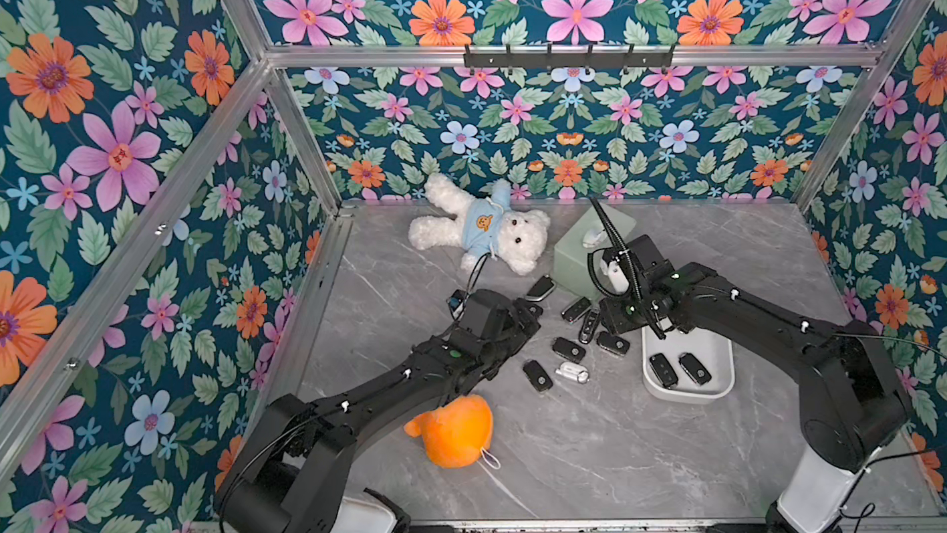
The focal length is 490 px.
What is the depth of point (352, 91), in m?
1.026
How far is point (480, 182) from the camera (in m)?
1.213
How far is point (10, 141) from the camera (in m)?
0.523
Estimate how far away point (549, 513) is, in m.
0.794
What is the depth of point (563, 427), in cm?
87.7
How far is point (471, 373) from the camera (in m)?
0.658
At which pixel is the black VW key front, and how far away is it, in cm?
(540, 381), 91.9 cm
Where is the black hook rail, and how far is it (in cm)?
(591, 60), 93.2 cm
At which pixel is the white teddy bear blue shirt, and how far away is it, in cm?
(490, 229), 106.5 cm
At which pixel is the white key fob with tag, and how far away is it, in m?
(580, 374), 0.931 m
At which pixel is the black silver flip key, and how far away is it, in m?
(545, 287), 1.050 m
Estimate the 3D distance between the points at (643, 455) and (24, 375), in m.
0.831
